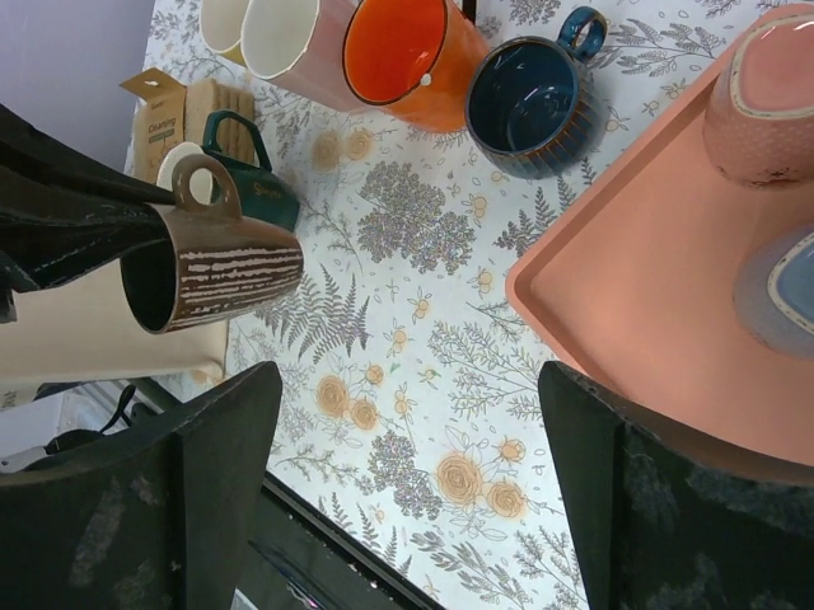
Told to pick the object farther right in the photo, which should the robot choose: the brown mug at pixel <221, 266> or the blue mug at pixel <532, 107>?
a) the blue mug
b) the brown mug
a
If a visual-servo error is the brown mug at pixel <221, 266>'s pixel position minus the blue mug at pixel <532, 107>'s, does the x part of that error point right or left?
a) right
b) left
b
If the photo is trimmed a little at a time from the bottom, which of the brown mug at pixel <221, 266> or the blue mug at pixel <532, 107> gets cut off first?
a) the brown mug
b) the blue mug
a
